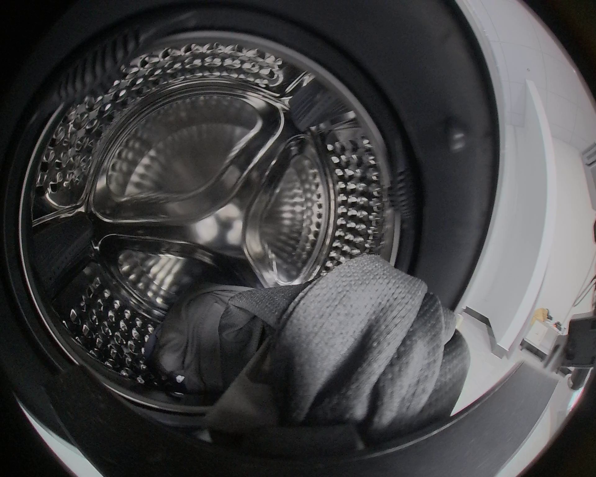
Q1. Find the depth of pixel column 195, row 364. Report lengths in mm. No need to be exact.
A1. around 134 millimeters

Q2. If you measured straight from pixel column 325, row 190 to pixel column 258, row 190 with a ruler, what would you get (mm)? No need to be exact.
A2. around 170 millimeters

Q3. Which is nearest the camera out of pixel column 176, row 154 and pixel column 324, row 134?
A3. pixel column 176, row 154

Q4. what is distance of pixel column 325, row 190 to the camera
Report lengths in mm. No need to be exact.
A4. around 368 millimeters

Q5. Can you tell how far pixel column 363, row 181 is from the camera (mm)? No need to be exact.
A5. around 274 millimeters

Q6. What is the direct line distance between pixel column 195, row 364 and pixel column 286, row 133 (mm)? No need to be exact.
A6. around 379 millimeters

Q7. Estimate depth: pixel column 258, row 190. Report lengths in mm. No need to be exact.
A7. around 266 millimeters

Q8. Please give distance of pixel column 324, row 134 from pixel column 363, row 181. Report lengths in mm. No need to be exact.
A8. around 117 millimeters

